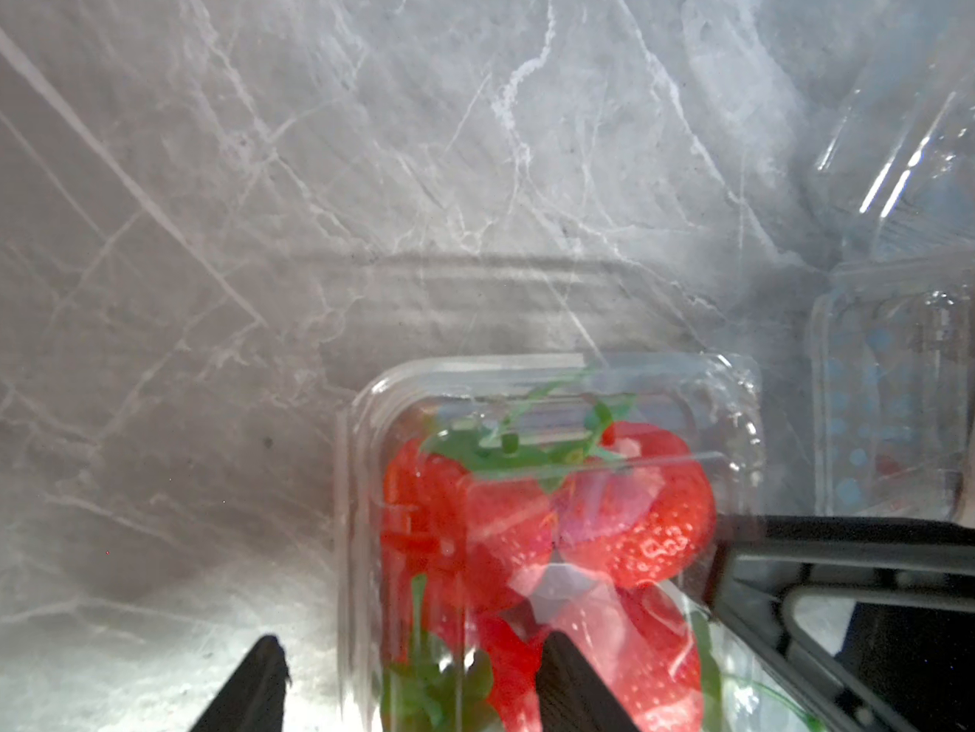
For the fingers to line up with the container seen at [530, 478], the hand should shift 0.023 m right.
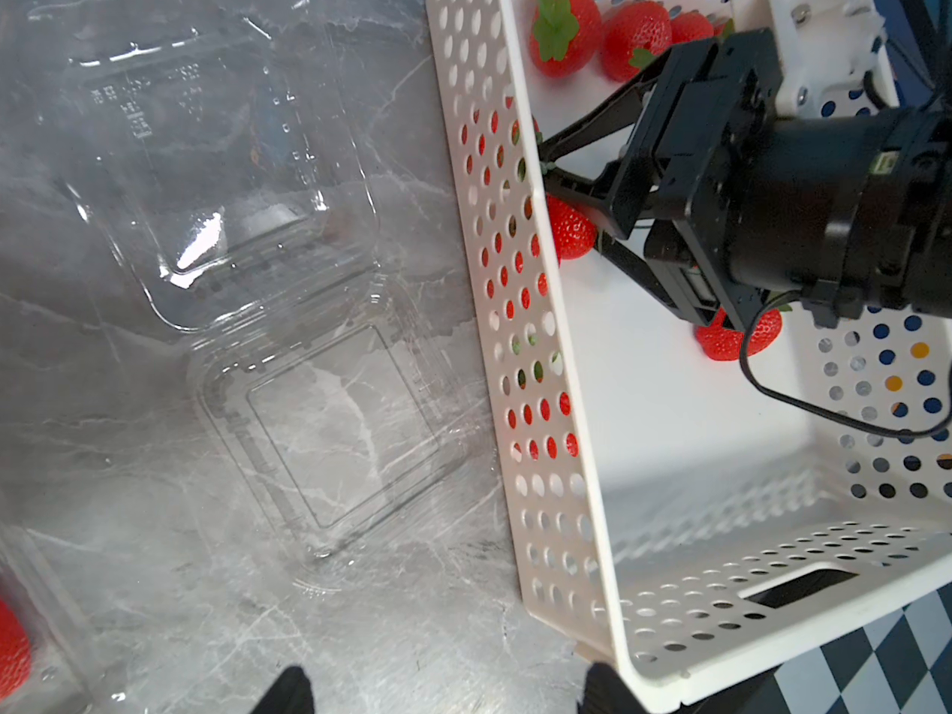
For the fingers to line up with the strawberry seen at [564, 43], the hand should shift 0.061 m right.
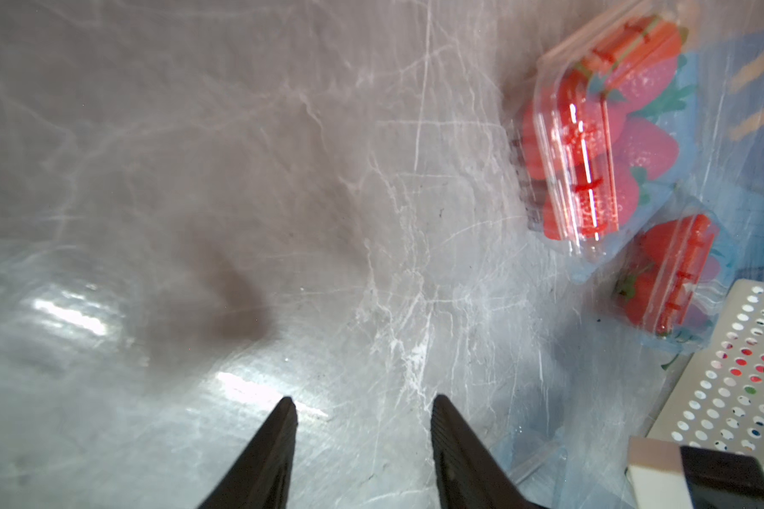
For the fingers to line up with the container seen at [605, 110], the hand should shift 0.097 m right.
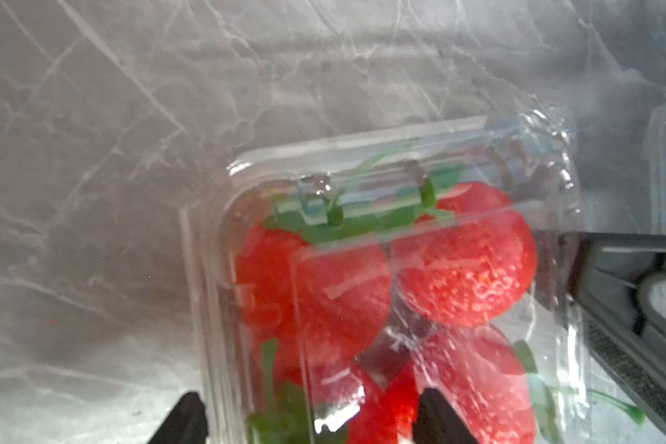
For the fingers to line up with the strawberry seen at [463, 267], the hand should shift 0.036 m right.
